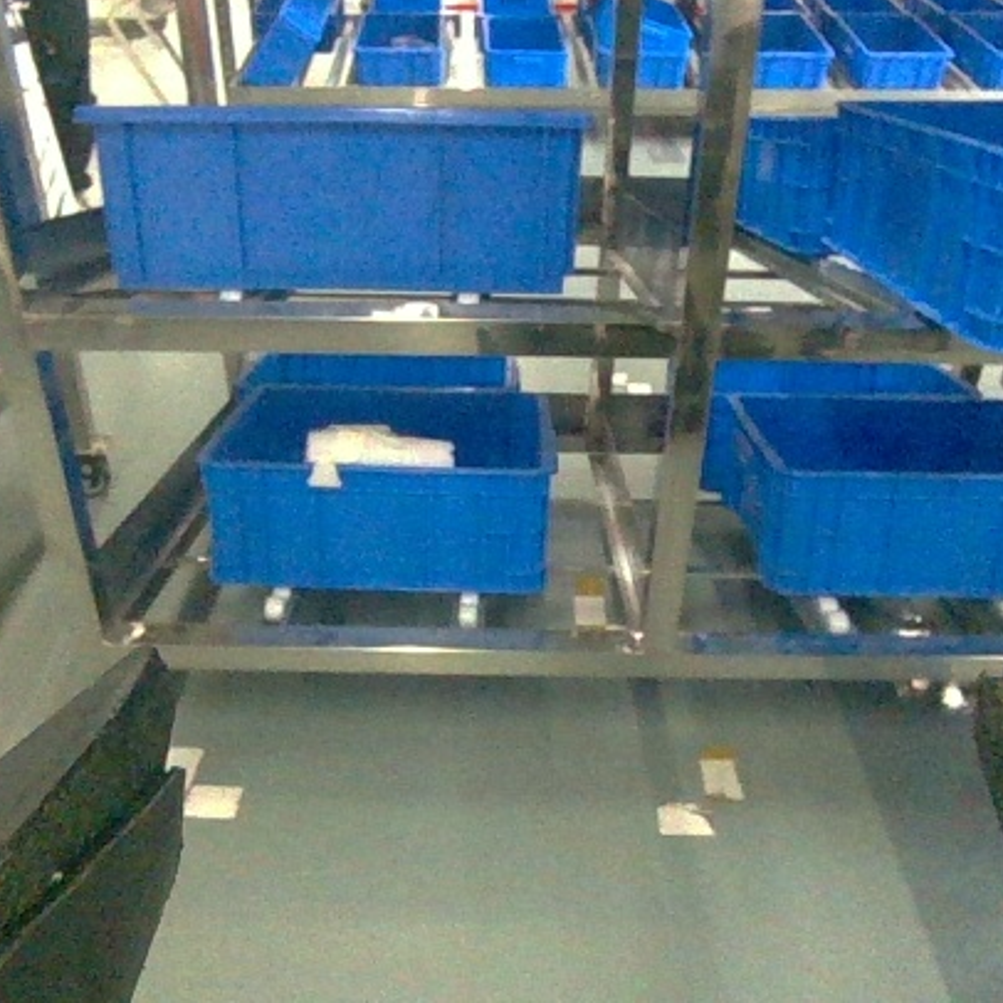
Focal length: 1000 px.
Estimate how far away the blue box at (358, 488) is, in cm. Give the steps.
Real size ≈ 39.6 cm
Opposite edges: (205, 486), (546, 492)
Size in pixels = √((546 − 205)² + (492 − 486)²) = 341 px
Depth = focal length × real size / size in pixels = 1000 × 39.6 / 341 = 116.1 cm
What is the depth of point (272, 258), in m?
0.955
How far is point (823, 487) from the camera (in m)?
1.161
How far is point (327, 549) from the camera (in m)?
1.190
